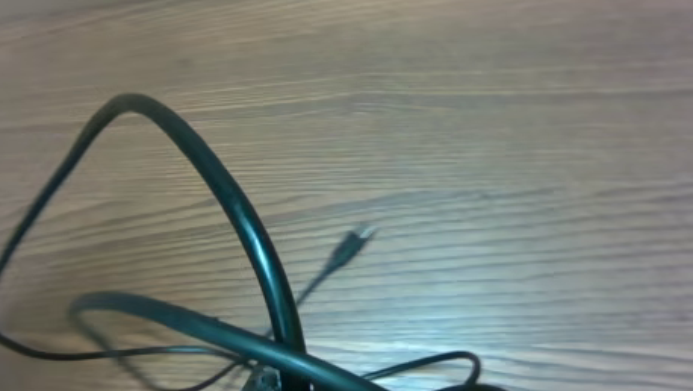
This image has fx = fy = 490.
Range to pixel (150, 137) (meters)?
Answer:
0.463
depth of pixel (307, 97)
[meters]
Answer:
0.463
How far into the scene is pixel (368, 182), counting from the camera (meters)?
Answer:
0.415
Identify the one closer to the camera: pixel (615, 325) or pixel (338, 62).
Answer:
pixel (615, 325)
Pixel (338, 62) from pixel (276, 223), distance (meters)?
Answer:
0.175
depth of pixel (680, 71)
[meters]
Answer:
0.432
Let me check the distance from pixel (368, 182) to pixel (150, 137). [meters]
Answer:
0.218
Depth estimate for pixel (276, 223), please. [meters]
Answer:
0.406
